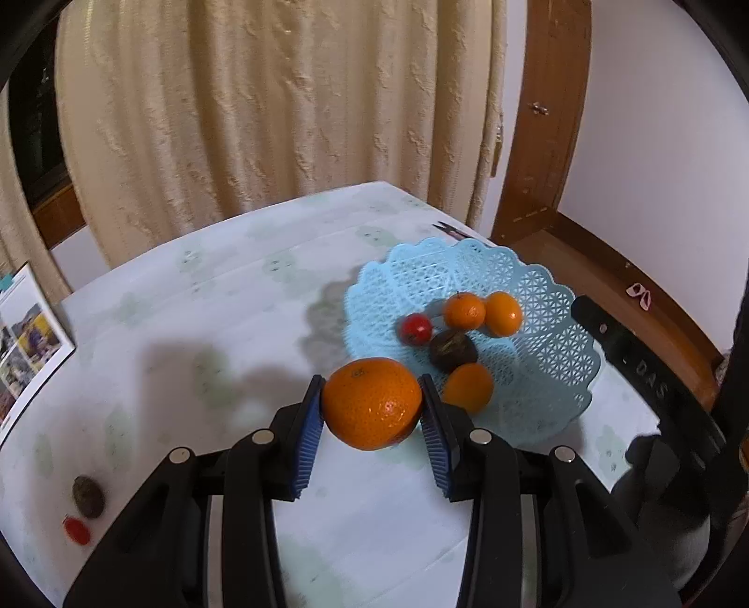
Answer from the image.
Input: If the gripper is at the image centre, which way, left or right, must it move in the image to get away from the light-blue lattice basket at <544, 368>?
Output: left
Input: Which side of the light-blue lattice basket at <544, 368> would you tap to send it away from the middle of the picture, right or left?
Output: left
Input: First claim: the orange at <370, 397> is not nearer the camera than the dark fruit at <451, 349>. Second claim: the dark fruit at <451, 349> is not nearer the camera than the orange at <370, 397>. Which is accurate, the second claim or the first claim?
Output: the second claim
